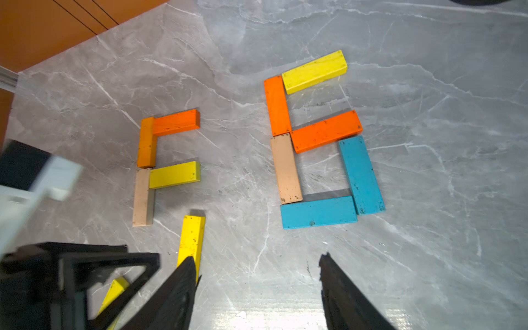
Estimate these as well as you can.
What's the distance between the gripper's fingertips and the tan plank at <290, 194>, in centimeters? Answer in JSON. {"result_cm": 15.9}
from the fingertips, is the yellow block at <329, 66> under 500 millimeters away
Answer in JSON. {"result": true}
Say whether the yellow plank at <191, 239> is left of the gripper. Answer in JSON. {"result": true}
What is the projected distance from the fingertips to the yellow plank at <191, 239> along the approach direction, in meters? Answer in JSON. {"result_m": 0.135}
